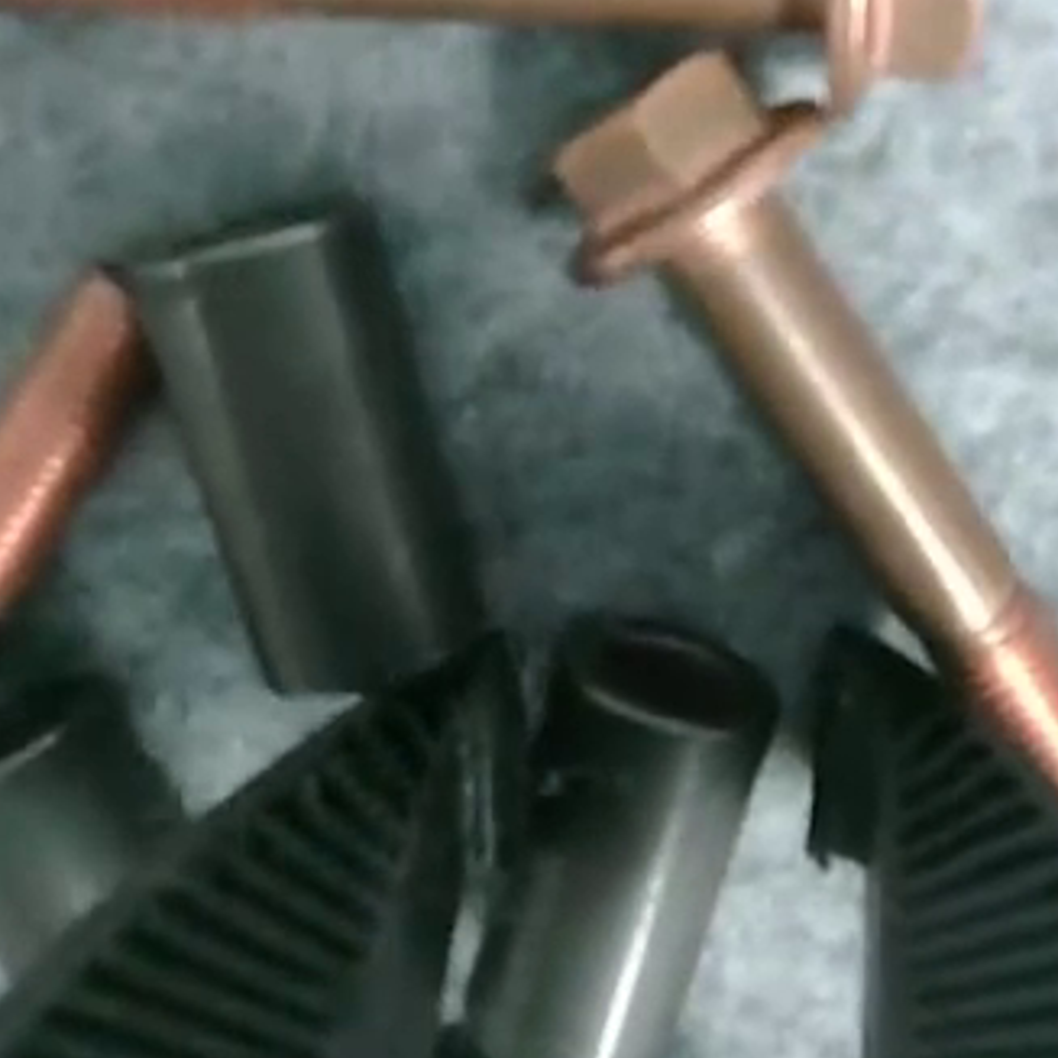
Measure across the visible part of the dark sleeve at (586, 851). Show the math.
Actual span ≈ 1.9 cm
Edge pixels: (515, 828), (717, 896)
Span in pixels = √((717 − 515)² + (896 − 828)²) = 213 px
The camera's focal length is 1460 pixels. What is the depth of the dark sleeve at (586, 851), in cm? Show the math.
Depth = focal length × actual span ÷ span in pixels = 1460 × 1.9 ÷ 213 = 13.0 cm
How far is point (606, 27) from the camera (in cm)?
11.8
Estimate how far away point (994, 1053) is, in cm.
8.1
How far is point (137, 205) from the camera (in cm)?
12.6
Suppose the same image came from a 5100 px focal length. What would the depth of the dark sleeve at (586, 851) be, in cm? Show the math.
Depth = focal length × actual span ÷ span in pixels = 5100 × 1.9 ÷ 213 = 45.5 cm
